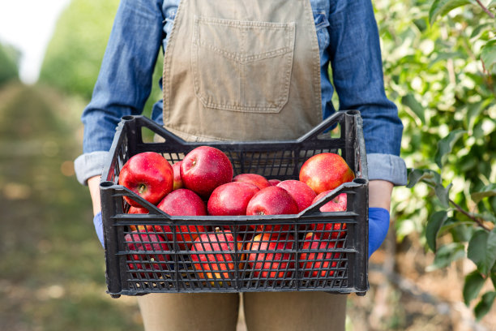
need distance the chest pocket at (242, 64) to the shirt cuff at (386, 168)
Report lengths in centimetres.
Around 31 cm
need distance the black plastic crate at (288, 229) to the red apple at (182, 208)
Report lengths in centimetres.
Around 17 cm
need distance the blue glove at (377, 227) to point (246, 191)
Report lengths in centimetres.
Around 22 cm
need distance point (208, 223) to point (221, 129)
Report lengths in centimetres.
Around 35 cm
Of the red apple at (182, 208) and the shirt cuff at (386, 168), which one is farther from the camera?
The shirt cuff
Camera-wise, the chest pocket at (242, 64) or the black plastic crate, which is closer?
The black plastic crate
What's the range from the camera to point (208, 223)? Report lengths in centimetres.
Around 112 cm
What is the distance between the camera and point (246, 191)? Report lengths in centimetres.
Around 123 cm
